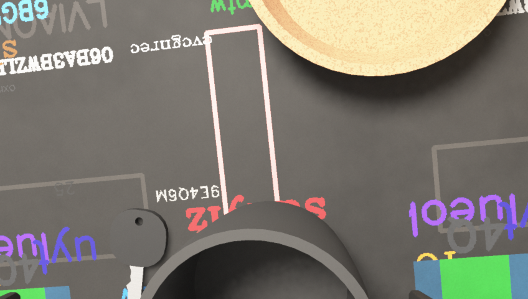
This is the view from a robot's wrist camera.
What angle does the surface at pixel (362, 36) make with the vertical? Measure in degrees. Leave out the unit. 90
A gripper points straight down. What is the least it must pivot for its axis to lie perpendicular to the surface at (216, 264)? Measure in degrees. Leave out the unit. 0
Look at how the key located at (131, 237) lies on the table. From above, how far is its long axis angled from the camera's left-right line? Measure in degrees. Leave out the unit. 84
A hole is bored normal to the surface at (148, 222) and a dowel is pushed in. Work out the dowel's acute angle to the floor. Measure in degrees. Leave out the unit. 90
